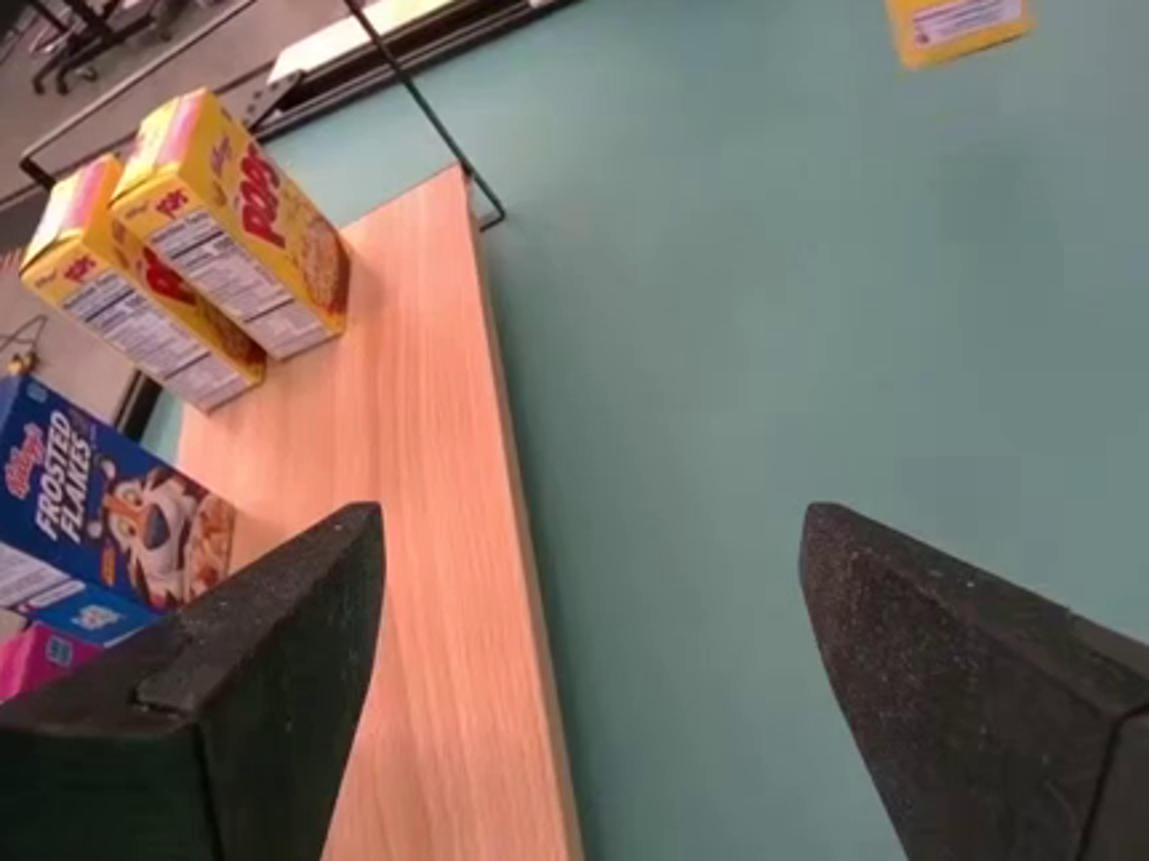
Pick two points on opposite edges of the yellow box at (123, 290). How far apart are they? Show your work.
Physical size ≈ 13.1 cm
Edge pixels: (51, 194), (211, 408)
Size in pixels = √((211 − 51)² + (408 − 194)²) = 267 px
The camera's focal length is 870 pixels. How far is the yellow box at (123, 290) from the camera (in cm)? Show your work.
Depth = focal length × physical size ÷ size in pixels = 870 × 13.1 ÷ 267 = 42.7 cm
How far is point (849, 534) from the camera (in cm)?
9.5
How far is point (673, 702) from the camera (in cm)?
30.2
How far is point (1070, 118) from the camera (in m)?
0.35
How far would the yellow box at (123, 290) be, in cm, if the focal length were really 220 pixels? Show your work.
Depth = focal length × physical size ÷ size in pixels = 220 × 13.1 ÷ 267 = 10.8 cm
